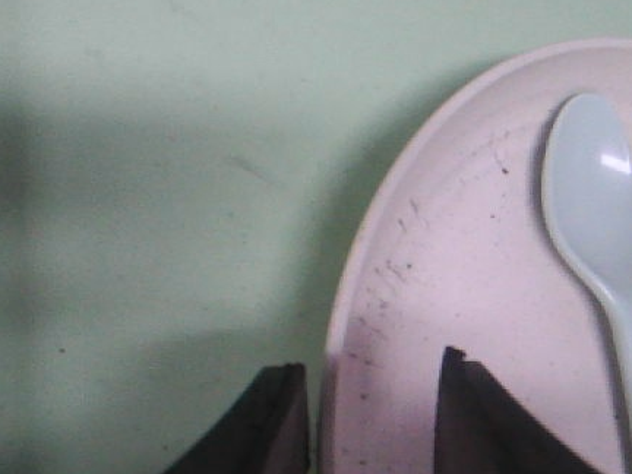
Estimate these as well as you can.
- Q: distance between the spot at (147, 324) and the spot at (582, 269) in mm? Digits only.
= 108
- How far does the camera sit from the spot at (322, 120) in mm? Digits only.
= 173
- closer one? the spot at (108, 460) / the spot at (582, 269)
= spot at (108, 460)
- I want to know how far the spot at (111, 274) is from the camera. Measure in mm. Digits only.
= 148
